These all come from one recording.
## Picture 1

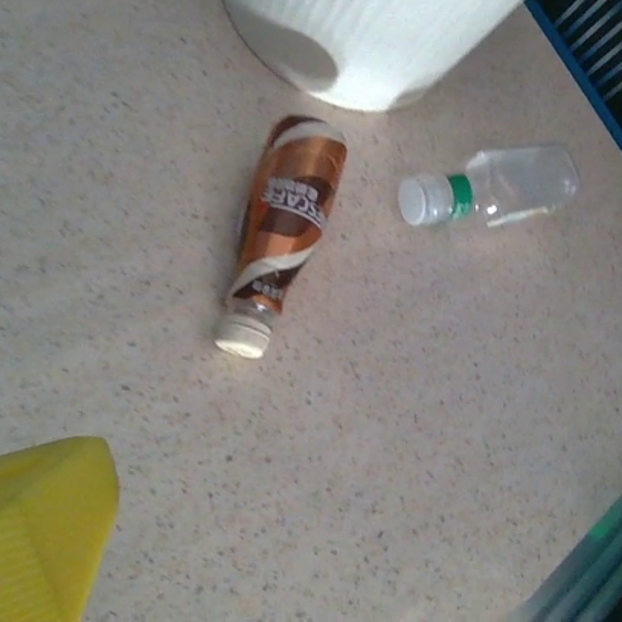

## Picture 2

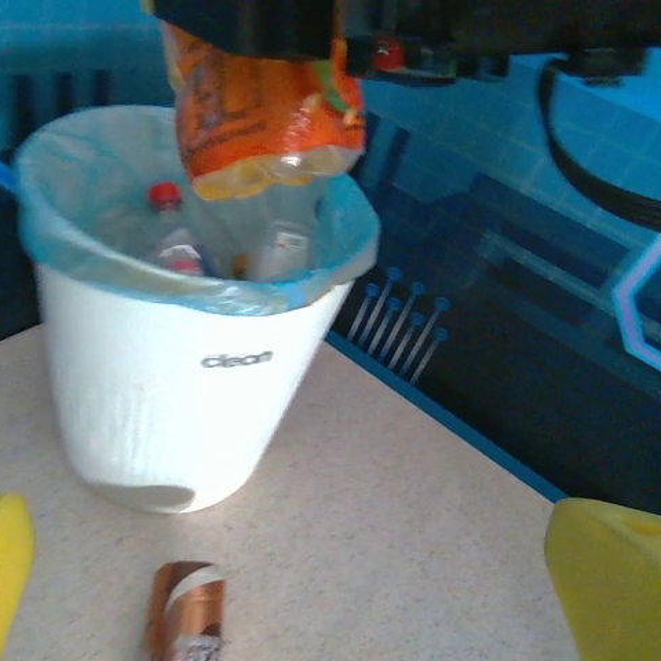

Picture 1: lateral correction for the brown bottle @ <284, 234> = Left: 2.5 inches.
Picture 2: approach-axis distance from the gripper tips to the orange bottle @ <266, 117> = 4.0 inches.
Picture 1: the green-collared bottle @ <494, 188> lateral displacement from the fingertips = Right: 3.6 inches.
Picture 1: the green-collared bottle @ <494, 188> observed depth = 18.9 inches.
